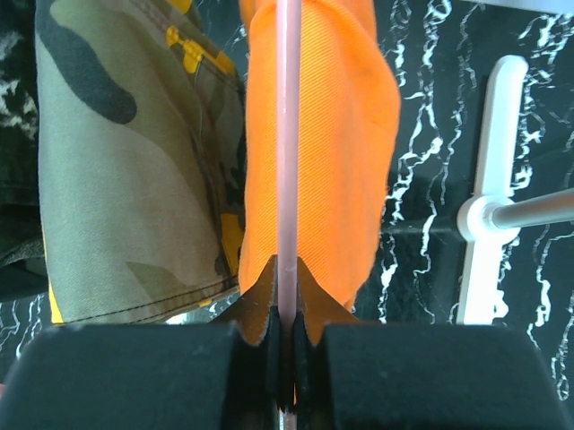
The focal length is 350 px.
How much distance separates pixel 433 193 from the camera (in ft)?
1.336

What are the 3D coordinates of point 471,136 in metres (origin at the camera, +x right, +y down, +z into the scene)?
(0.213, -0.097, 0.410)

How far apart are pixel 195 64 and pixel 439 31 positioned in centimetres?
31.1

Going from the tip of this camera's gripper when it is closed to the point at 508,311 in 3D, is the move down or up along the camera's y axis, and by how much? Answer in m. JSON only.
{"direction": "down", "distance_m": 0.086}

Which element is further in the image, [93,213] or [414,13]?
[414,13]

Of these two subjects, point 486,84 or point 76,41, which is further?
point 486,84

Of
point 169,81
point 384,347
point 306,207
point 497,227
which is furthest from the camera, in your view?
point 497,227

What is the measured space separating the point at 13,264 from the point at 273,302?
20.2 centimetres

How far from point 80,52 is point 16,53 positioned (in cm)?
6.2

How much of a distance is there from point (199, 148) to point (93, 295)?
0.142 m

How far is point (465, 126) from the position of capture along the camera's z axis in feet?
1.350

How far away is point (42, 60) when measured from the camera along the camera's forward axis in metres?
0.170

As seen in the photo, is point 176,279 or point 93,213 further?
point 176,279

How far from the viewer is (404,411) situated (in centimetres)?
2.9

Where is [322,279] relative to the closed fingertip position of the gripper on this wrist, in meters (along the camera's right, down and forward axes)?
(0.016, 0.008, 0.012)

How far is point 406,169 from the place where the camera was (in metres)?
0.411

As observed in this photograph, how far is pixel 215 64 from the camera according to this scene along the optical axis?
309mm

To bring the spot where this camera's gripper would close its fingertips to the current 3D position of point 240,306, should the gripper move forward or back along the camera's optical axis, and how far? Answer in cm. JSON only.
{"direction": "back", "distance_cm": 5.9}

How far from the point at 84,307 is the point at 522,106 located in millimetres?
479

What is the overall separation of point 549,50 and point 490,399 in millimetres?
529

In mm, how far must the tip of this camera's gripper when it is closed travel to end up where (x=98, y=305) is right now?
88

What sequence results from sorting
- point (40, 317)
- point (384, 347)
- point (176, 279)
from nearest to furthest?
point (384, 347) → point (176, 279) → point (40, 317)

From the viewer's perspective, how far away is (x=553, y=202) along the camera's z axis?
0.263m

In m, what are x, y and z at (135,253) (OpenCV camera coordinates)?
(-0.077, 0.018, 0.175)

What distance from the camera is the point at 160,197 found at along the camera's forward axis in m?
0.194

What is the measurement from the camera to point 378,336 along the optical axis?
0.035 m

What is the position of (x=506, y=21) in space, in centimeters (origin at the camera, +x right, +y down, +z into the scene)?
(26.0, -23.8, 41.9)
